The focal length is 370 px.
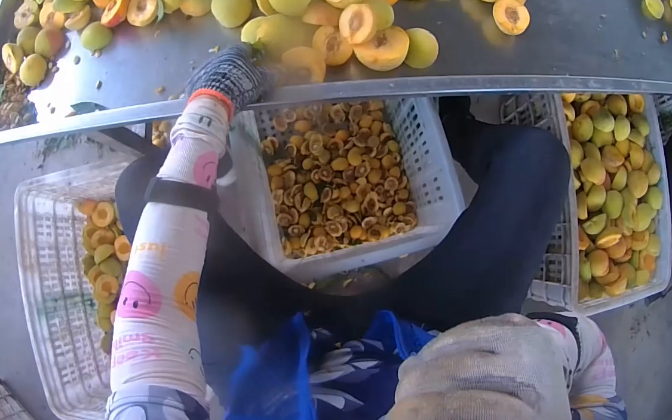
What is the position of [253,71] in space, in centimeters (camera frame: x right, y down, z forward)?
(-8.7, -14.8, 36.4)

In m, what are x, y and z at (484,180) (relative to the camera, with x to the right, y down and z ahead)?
(0.217, -0.038, 0.502)

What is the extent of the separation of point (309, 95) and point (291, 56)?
0.053 m

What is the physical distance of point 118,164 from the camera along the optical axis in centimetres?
58.0

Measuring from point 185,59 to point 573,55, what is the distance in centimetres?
64.1

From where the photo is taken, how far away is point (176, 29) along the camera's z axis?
47.8 cm

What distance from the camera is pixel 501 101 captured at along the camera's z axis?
902 mm

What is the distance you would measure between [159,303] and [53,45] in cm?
54.5

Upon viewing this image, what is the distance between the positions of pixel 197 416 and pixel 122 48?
20.87 inches

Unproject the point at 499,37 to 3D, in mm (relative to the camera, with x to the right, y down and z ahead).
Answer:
(273, -266, 501)

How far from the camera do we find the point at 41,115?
451 mm

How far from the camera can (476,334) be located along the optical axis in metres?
0.136

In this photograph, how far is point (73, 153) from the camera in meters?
0.846

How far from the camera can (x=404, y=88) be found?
0.417m

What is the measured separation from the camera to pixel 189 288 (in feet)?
0.954

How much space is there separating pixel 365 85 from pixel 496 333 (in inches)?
13.56

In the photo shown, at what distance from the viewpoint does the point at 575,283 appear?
589mm
